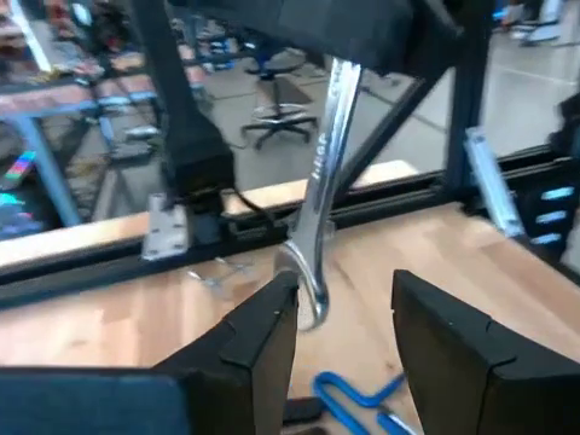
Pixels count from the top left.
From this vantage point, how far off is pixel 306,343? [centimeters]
37.4 centimeters.

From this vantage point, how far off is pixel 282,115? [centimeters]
319.7 centimeters.

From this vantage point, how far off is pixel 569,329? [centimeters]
34.2 centimeters.

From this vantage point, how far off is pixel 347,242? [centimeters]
51.0 centimeters.

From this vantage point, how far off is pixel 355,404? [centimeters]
31.0 centimeters.

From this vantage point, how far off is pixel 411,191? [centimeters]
58.1 centimeters.

